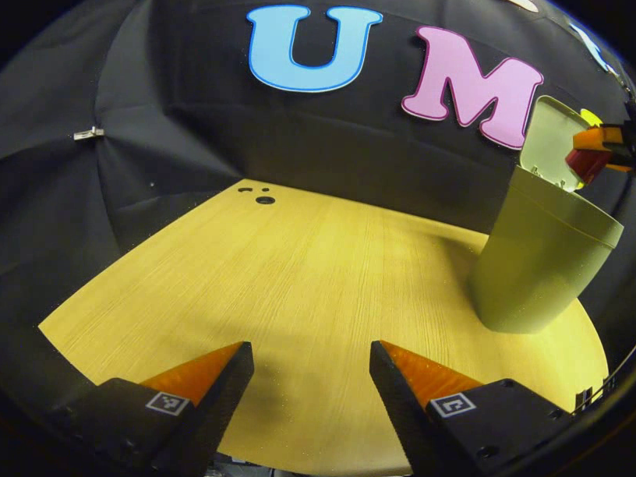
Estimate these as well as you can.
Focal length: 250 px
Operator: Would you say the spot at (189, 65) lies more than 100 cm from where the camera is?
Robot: no
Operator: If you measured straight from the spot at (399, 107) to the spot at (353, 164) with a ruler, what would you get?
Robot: approx 22.0 cm
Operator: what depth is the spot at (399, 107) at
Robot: I'd say 51.0 cm.
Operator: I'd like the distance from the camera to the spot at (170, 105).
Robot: Roughly 59.2 cm from the viewpoint.
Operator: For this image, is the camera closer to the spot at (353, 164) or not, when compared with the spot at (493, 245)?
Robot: no
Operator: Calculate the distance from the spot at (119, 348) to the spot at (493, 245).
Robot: About 65.4 cm apart.
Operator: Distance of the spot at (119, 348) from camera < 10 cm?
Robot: no
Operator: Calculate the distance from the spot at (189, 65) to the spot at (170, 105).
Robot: 16.7 cm or so.
